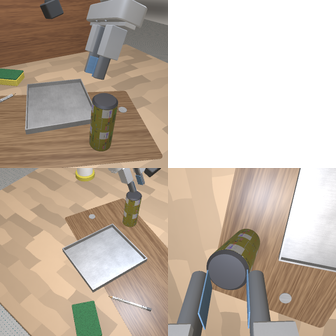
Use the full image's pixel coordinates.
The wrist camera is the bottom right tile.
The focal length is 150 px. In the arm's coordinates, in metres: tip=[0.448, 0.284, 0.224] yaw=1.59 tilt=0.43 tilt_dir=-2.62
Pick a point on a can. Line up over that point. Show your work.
Can: at (234, 260)
Where the gripper would land: (256, 231)
Gap right in the image ≈ -0.008 m
Gap up in the image ≈ -0.006 m
Image right, in the arm's axes = (cos(yaw), sin(yaw)) = (cos(1.59), sin(1.59)) = (-0.019, 1.000)
Image up, in the arm's axes = (-sin(yaw), cos(yaw)) = (-1.000, -0.019)
Move = gap right · image right + gap up · image up = -0.008 · (-0.019, 1.000) + (-0.006) · (-1.000, -0.019) = (0.006, -0.008) m
Goal = tip + move = (0.448, 0.284) + (0.006, -0.008) = (0.454, 0.276) m
Length of the move = √(0.006² + (-0.008)²) = 0.010 m
Lined up before the move (within 0.02 m)? 0.010 < 0.02, so yes
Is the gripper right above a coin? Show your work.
Coin: at (285, 298)
Where the gripper would land: (256, 231)
Gap right in the image ≈ 0.066 m
Gap up in the image ≈ -0.142 m
Image right, in the arm's axes = (cos(yaw), sin(yaw)) = (cos(1.59), sin(1.59)) = (-0.019, 1.000)
Image up, in the arm's axes = (-sin(yaw), cos(yaw)) = (-1.000, -0.019)
Move = gap right · image right + gap up · image up = 0.066 · (-0.019, 1.000) + (-0.142) · (-1.000, -0.019) = (0.141, 0.069) m
Goal = tip + move = (0.448, 0.284) + (0.141, 0.069) = (0.589, 0.353) m
Length of the move = √(0.141² + 0.069²) = 0.157 m
Lined up (within 0.02 m)? 0.157 ≥ 0.02, so no
